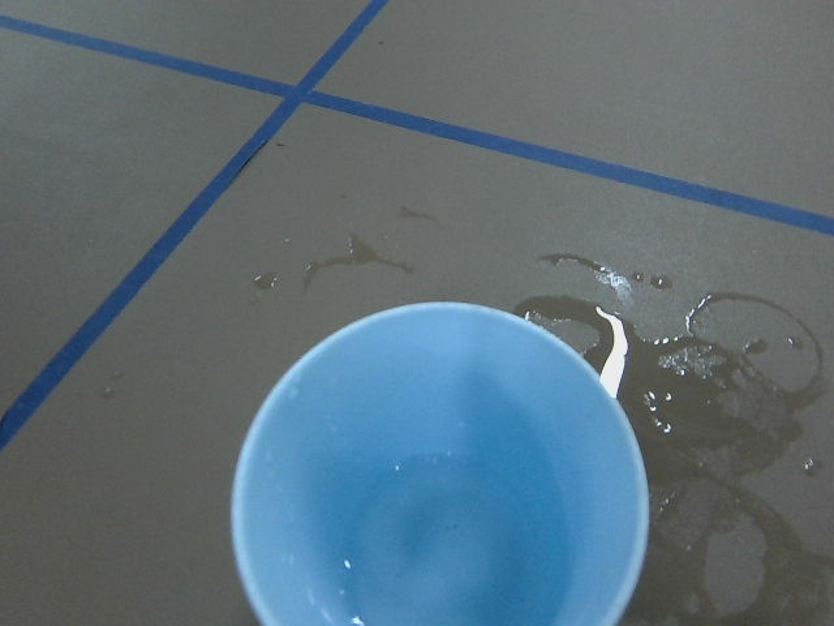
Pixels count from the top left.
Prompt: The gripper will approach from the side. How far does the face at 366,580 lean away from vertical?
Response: 74°

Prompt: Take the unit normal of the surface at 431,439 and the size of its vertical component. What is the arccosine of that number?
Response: 72°

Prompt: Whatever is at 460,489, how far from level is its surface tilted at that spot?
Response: 13°

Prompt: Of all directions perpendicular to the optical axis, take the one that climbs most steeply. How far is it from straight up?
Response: 55°

